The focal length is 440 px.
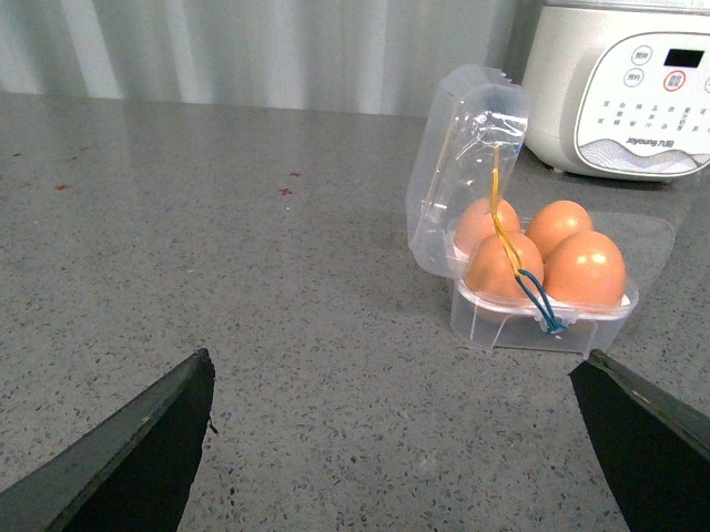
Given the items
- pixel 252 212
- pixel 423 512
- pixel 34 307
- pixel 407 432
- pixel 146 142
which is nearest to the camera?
pixel 423 512

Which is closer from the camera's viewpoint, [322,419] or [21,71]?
[322,419]

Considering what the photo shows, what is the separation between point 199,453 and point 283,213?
30.7 centimetres

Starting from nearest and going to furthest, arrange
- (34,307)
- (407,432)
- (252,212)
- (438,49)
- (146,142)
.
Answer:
(407,432)
(34,307)
(252,212)
(146,142)
(438,49)

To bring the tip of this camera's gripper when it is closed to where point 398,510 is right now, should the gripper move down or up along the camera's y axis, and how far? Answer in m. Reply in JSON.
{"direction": "down", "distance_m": 0.070}

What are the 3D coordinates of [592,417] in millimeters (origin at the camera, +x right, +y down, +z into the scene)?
(51, 31, 93)

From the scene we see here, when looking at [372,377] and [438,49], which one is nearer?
[372,377]

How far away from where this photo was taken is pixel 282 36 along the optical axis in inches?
26.20

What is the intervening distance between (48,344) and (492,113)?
0.26m

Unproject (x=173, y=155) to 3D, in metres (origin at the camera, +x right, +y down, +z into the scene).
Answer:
(-0.203, -0.132, 0.497)

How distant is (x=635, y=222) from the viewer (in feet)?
1.35

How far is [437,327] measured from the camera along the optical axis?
26.4 cm

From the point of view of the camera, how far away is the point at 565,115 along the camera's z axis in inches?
17.98

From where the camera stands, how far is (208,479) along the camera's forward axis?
6.94 inches

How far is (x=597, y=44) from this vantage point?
1.373 ft

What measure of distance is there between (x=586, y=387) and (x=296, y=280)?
0.22 m

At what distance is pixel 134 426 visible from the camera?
73 millimetres

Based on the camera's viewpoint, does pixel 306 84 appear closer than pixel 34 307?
No

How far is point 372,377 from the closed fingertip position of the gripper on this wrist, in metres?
0.13

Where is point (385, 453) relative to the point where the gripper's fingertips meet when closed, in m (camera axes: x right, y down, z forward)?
(0.005, 0.057, 0.088)

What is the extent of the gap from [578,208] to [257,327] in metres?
0.21

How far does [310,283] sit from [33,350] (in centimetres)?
15.8

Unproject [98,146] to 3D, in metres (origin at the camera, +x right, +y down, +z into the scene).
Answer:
(-0.299, -0.147, 0.513)

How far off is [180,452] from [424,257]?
0.578ft

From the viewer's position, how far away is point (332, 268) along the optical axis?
0.31m

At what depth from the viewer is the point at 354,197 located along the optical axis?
42.2 cm

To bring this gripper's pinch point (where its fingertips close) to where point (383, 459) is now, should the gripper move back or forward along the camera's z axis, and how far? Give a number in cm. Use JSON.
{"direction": "forward", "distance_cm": 8.6}
